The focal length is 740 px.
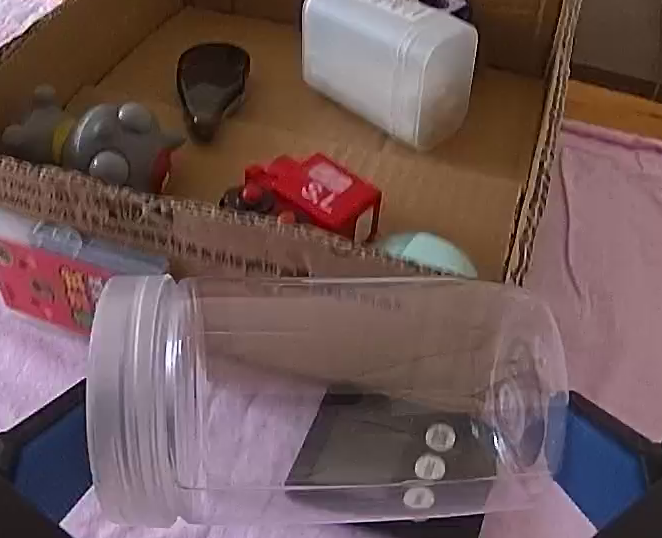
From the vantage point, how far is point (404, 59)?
332mm

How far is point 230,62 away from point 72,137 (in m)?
0.119

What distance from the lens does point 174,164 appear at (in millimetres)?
345

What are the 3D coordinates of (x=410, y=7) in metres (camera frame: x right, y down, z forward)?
(0.038, -0.126, 0.342)

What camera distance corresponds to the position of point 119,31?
40.6 cm

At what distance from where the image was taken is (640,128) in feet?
1.368

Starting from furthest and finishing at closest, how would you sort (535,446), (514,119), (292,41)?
1. (292,41)
2. (514,119)
3. (535,446)

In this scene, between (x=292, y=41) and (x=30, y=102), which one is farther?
(x=292, y=41)

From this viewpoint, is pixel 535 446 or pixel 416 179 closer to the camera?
pixel 535 446

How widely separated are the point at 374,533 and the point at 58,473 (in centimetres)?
15.8

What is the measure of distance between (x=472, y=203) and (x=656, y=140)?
0.145m

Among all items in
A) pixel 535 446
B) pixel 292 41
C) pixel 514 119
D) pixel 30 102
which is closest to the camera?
pixel 535 446

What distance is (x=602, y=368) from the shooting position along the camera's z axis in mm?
295

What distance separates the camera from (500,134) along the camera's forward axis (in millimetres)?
381

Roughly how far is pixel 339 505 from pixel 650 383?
21.4 cm

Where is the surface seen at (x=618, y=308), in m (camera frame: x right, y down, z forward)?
(0.129, 0.019, 0.318)

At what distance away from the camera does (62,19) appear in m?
0.351

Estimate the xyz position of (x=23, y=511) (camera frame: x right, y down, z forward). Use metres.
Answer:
(-0.033, 0.026, 0.072)

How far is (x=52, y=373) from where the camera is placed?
11.23 inches

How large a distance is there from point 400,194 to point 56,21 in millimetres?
195

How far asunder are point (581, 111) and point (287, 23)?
19.2 centimetres

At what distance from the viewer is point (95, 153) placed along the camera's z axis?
30.2 cm
